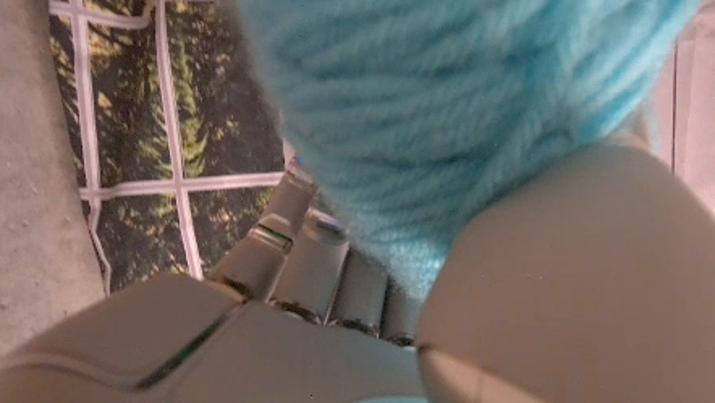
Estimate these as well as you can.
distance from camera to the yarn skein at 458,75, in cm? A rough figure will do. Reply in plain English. Around 7 cm.
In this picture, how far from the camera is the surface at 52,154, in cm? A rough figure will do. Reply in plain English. Somewhere near 52 cm.
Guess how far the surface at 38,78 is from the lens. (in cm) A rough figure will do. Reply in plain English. Around 52 cm.
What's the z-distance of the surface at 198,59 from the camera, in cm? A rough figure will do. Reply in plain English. It's 46 cm away.
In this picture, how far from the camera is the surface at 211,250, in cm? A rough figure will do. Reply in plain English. Depth: 47 cm.
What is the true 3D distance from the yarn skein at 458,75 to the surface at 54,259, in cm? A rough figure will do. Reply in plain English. It's about 61 cm.
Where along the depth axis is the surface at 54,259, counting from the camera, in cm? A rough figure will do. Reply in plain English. Its depth is about 51 cm.
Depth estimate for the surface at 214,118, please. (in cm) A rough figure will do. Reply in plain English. I'd say 46 cm.
